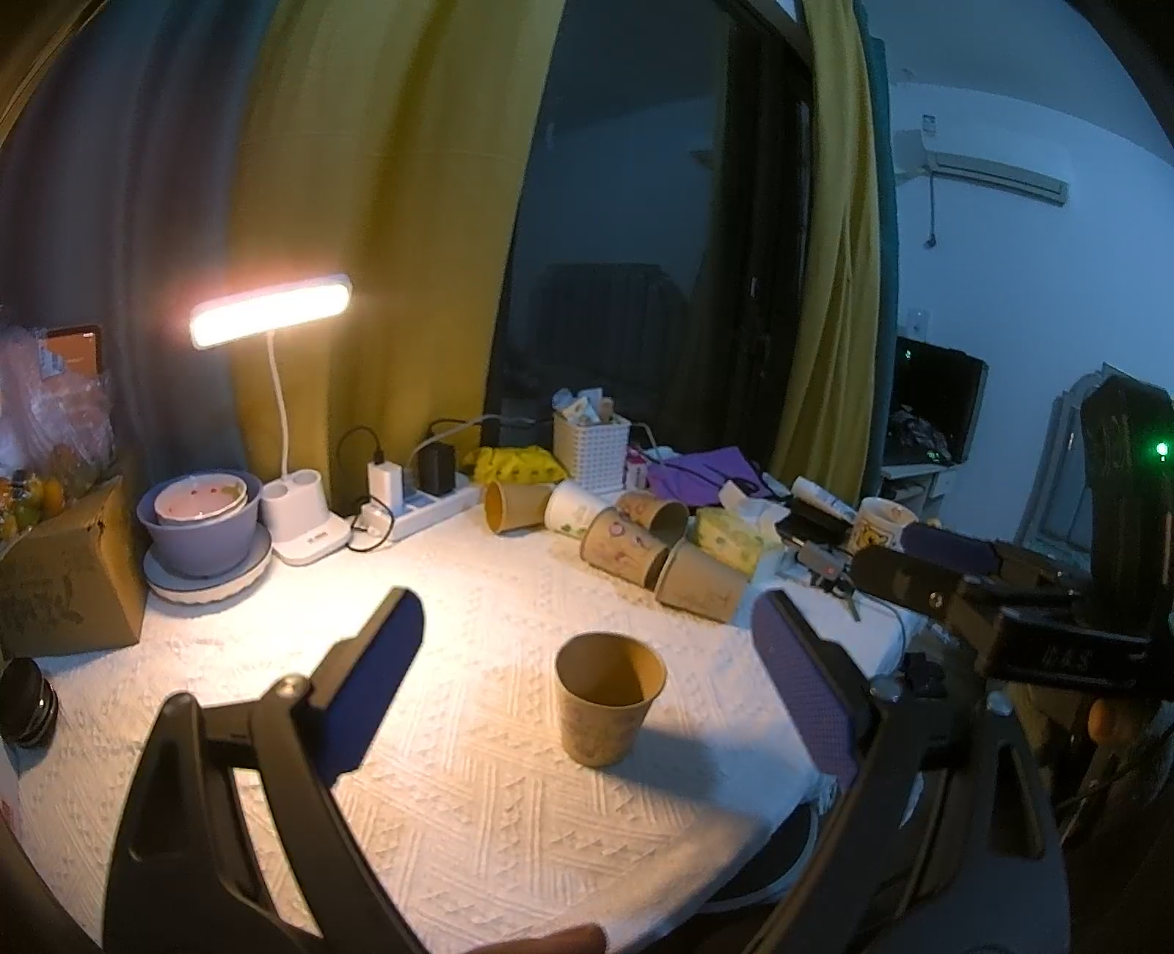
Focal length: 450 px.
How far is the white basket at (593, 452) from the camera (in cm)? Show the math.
Real span: about 11.9 cm
Edge pixels: (553, 452), (626, 453)
Apparent span = sqrt((626 - 553)^2 + (453 - 452)^2) = 73 px
Distance = focal length * real span / apparent span = 450 * 11.9 / 73 = 73.4 cm
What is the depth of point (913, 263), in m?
1.563
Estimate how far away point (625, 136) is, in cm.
86.9
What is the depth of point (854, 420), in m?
1.140
